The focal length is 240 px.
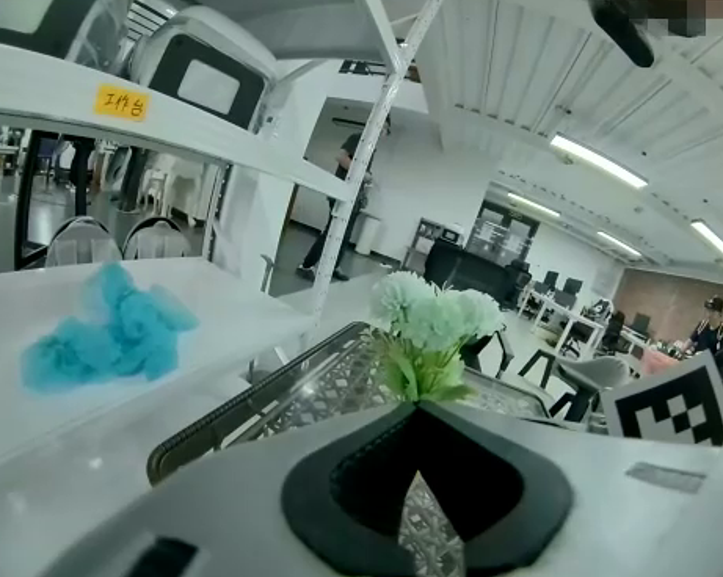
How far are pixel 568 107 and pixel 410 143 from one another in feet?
9.045

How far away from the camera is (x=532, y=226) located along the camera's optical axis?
11.293 ft

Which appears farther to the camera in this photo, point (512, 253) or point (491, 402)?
point (512, 253)

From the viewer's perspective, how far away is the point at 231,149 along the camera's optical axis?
0.307 metres

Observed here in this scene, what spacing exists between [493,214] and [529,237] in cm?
78.8

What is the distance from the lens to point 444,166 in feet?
12.270

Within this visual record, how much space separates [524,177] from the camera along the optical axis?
3.416m

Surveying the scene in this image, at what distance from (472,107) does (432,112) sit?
22.31 inches

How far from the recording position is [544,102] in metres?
1.674

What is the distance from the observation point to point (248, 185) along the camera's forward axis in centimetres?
88.5

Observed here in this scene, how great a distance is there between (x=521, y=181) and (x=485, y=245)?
1.466 meters

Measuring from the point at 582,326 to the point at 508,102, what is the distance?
11.747 feet

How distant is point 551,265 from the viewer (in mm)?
3425

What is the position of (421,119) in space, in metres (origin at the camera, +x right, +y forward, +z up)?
(0.818, 3.132, 2.632)

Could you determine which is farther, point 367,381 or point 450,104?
point 450,104

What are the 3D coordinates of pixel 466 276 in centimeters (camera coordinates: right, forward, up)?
(59.2, 124.8, 6.9)

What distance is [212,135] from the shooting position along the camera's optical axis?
27.1cm

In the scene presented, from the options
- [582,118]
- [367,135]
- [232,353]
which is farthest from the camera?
[582,118]

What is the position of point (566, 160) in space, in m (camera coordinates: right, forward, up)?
(2.330, 1.919, 1.556)

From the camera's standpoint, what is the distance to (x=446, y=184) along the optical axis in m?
3.773

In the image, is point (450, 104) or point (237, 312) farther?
point (450, 104)

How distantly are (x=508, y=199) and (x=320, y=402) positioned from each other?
4.524 meters

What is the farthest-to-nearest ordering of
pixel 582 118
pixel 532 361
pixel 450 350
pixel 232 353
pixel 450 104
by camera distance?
1. pixel 450 104
2. pixel 582 118
3. pixel 532 361
4. pixel 232 353
5. pixel 450 350
